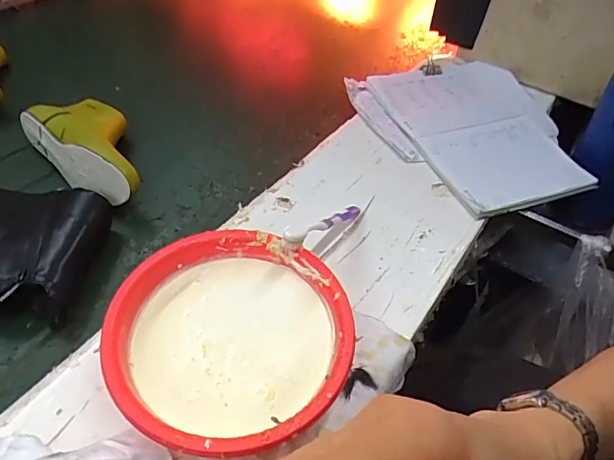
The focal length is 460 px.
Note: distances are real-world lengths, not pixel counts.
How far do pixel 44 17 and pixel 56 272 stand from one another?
832 millimetres

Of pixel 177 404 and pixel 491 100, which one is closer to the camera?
pixel 177 404

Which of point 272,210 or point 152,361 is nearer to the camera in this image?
point 152,361

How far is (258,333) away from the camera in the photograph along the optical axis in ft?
1.279

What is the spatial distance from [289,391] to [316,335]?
54mm

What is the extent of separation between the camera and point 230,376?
361 millimetres

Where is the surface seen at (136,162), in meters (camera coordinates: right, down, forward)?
(-0.227, -0.090, 0.610)

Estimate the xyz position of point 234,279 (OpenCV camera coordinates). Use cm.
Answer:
(-6.7, 4.6, 42.6)

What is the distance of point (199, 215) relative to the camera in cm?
58.2

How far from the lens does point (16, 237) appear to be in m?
0.496

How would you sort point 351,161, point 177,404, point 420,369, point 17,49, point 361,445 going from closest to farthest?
point 361,445, point 177,404, point 420,369, point 351,161, point 17,49

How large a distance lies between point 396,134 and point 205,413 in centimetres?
46.9

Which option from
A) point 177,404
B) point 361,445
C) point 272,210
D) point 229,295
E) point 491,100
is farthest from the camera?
point 491,100

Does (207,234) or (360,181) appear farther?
(360,181)

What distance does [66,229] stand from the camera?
0.491 meters

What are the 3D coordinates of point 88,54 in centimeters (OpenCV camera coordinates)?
(-52.7, -42.3, 110.5)

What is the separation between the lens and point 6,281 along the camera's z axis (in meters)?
0.448

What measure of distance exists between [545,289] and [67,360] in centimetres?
58.1

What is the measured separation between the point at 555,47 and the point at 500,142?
8.23 inches

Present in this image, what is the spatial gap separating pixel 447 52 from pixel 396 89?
20.2cm

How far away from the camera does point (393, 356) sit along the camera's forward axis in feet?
1.410

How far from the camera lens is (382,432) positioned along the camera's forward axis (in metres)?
0.171

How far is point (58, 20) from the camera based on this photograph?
103.7 cm
